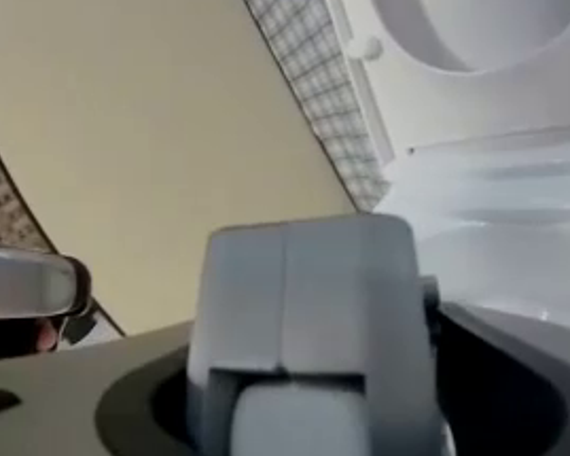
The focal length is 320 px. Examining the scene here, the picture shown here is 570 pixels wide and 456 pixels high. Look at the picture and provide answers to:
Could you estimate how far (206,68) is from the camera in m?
0.905

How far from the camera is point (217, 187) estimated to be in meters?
0.959

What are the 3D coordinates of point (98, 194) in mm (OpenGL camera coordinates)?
(-480, 69, -792)

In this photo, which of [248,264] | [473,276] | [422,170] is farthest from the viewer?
[422,170]

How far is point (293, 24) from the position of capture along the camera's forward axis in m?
0.816

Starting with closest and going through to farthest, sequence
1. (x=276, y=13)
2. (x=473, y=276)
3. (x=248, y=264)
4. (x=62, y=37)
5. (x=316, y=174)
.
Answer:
(x=248, y=264), (x=473, y=276), (x=62, y=37), (x=276, y=13), (x=316, y=174)

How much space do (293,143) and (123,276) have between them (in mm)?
664

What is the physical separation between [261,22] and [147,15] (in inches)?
14.90

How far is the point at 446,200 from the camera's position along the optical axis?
29.7cm

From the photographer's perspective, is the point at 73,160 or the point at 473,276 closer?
the point at 473,276

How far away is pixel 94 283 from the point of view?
2.616 ft

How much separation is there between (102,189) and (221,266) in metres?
0.858

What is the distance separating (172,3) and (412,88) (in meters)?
0.889

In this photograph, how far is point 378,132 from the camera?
37.5 centimetres

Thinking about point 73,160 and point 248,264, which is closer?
point 248,264

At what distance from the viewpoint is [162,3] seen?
2.634 feet

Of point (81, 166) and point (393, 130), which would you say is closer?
point (393, 130)

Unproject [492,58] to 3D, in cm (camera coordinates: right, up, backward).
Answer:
(20.9, 16.6, -24.7)

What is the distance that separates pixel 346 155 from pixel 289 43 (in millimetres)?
421

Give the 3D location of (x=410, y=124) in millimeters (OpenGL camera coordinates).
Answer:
(144, 118, -336)

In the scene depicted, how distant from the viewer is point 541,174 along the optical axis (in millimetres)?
219

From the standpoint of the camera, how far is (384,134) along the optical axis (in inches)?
14.75

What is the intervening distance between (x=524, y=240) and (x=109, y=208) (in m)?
0.877
